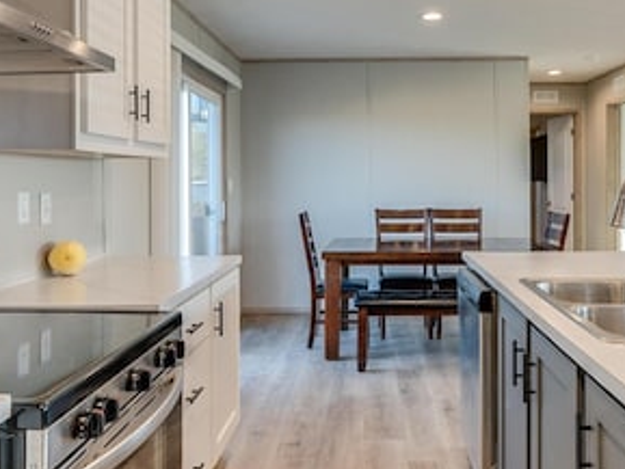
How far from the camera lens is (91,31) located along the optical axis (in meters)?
2.04

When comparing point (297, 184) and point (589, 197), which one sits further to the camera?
point (589, 197)

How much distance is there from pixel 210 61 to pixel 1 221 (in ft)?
9.02

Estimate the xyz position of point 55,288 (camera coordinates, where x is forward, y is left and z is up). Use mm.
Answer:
(2166, 798, -160)

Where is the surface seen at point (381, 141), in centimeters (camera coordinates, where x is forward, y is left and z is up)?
(591, -64, 85)

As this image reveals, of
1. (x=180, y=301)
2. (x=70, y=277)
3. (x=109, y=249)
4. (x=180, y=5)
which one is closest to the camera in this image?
(x=180, y=301)

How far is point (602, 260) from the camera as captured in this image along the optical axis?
273cm

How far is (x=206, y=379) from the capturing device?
2447mm

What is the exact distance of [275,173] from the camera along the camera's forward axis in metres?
5.99

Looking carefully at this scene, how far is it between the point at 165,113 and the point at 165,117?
0.02m

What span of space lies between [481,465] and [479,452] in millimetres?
44

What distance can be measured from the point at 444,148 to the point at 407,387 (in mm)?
2633

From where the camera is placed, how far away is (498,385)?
2344 mm

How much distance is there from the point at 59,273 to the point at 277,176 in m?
3.71

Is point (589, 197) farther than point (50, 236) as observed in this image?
Yes

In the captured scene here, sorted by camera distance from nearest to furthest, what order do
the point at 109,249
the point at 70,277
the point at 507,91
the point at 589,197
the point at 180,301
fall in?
1. the point at 180,301
2. the point at 70,277
3. the point at 109,249
4. the point at 507,91
5. the point at 589,197

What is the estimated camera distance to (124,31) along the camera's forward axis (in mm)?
2296

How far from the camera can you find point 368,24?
4.54 meters

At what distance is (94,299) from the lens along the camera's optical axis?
1953mm

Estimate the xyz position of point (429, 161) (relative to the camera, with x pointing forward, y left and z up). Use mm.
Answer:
(5882, -1065, 675)

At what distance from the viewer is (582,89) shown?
730 cm

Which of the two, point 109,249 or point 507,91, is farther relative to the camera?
point 507,91

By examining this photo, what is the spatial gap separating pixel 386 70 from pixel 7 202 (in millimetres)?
4263
